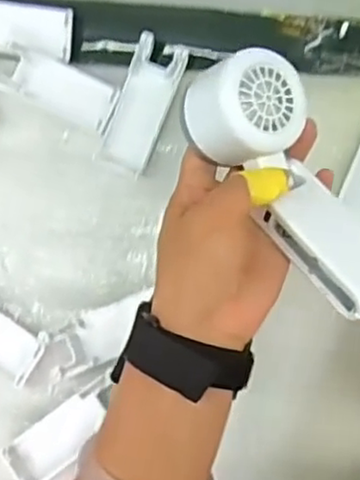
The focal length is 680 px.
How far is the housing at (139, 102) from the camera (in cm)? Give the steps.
Opposite edges: (153, 33), (103, 158)
Actual span ~ 10.5 cm
Span in pixels = sqrt((153 - 103)**2 + (158 - 33)**2) = 135 px
Distance from the camera = focal length * actual span / span in pixels = 680 * 10.5 / 135 = 52.9 cm
